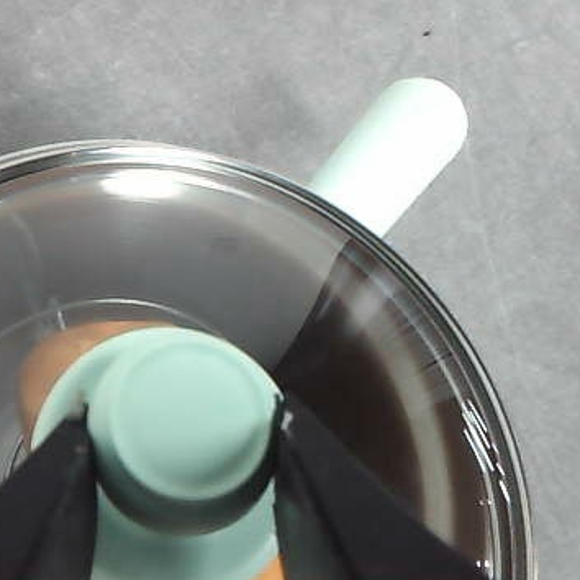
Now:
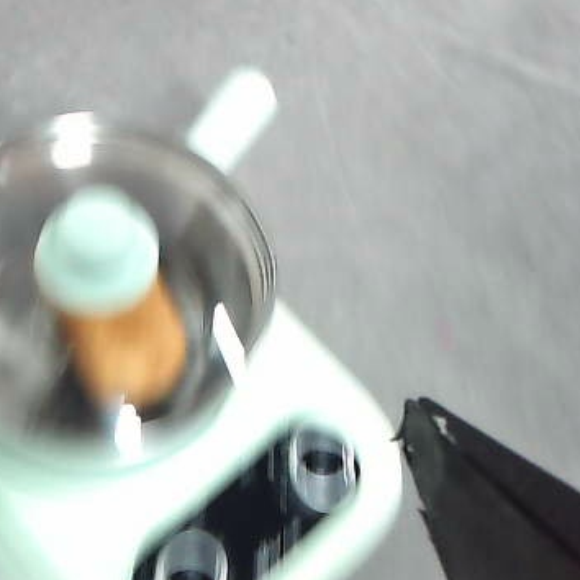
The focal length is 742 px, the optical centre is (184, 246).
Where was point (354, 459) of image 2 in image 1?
out of view
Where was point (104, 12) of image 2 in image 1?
out of view
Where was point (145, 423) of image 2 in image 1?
out of view
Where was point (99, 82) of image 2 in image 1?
[158, 55]
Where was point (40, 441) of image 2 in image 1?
out of view
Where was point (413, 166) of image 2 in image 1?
out of view
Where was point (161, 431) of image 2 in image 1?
out of view
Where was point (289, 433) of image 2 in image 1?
out of view
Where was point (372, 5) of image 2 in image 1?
[539, 4]
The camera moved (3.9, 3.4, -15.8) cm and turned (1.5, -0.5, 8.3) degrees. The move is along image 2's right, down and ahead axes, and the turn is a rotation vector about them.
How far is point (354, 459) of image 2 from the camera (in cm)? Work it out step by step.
In image 1: out of view, so can't triangulate
Depth ≈ 37.4 cm
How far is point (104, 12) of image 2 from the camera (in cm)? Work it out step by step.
In image 1: out of view, so can't triangulate
Depth ≈ 56.8 cm
